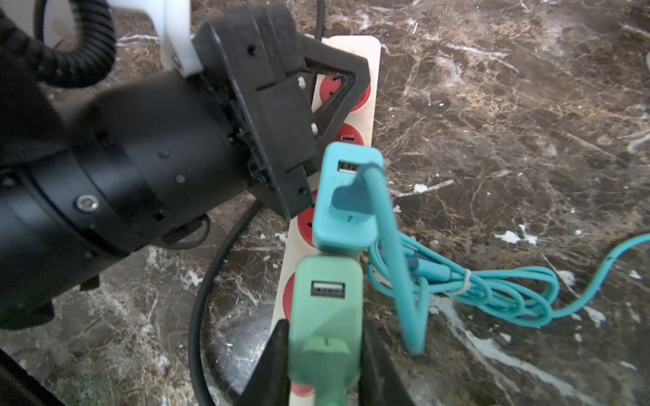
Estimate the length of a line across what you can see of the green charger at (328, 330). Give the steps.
Physical span ≈ 2.4 cm
Opposite edges: (289, 329), (361, 331)
Span in pixels = √((361 − 289)² + (331 − 329)²) = 72 px
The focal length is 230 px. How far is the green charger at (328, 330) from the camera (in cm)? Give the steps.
Depth = focal length × physical span ÷ span in pixels = 230 × 2.4 ÷ 72 = 7.7 cm
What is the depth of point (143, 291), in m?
0.175
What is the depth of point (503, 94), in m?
0.179
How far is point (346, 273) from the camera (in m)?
0.082
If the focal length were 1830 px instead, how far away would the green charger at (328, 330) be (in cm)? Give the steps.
Depth = focal length × physical span ÷ span in pixels = 1830 × 2.4 ÷ 72 = 61.0 cm
